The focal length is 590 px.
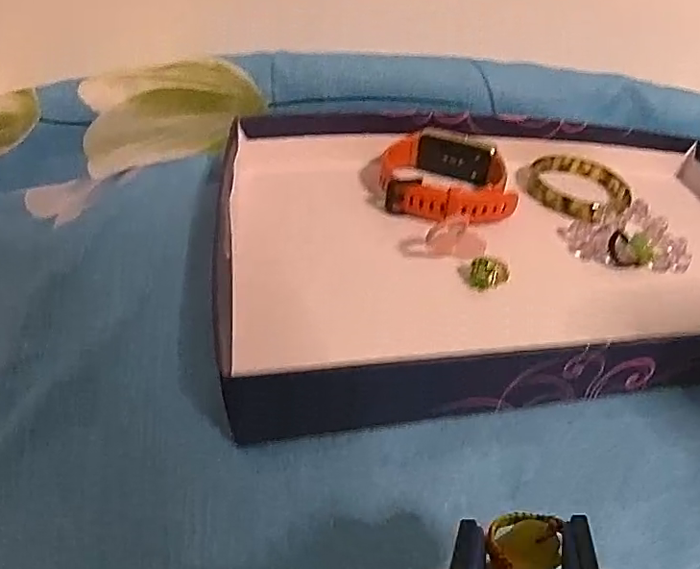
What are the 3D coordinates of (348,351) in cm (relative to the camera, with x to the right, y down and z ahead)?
(-0.1, 2.4, 21.5)

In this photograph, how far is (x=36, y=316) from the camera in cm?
22.6

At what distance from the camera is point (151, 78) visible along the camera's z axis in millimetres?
351

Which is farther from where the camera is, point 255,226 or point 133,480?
point 255,226

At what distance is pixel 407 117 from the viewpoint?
1.047 ft

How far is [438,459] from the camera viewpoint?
17.9 centimetres

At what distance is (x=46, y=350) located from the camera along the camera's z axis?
0.694 feet

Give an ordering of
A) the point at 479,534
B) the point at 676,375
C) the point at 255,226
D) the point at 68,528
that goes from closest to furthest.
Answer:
the point at 479,534, the point at 68,528, the point at 676,375, the point at 255,226

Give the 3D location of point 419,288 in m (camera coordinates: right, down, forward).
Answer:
(0.028, 0.002, 0.244)

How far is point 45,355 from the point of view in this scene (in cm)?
20.9

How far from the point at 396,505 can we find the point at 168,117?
0.951ft

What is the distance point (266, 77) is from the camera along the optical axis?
361mm

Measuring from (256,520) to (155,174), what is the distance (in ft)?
0.704

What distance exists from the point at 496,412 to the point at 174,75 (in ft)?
0.954

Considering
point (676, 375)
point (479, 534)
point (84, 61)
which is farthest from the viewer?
point (84, 61)

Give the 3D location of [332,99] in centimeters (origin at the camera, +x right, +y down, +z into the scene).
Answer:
(-1.6, -11.9, 37.1)

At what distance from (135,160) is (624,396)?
0.318m

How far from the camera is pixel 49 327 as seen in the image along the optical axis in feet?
0.728

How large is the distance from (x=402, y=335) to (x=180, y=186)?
0.511 ft

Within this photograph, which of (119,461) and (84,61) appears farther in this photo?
(84,61)

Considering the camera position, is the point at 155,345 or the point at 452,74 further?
the point at 452,74

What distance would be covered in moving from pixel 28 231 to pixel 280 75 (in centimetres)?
17.8

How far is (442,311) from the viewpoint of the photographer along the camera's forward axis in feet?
0.765
